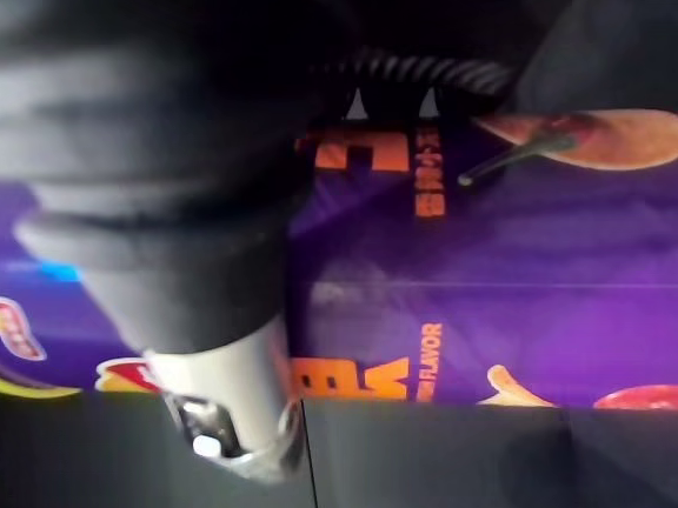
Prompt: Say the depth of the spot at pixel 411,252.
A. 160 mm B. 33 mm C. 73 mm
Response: C. 73 mm

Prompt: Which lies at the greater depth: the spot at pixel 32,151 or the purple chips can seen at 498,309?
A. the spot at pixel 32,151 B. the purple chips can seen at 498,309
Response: B. the purple chips can seen at 498,309

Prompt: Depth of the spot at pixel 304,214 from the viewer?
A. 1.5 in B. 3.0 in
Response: B. 3.0 in

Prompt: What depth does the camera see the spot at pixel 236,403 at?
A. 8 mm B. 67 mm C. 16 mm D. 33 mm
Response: B. 67 mm

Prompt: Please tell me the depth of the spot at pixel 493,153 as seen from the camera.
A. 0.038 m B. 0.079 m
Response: B. 0.079 m

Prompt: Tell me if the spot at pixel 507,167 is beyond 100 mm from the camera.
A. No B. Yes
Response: A. No

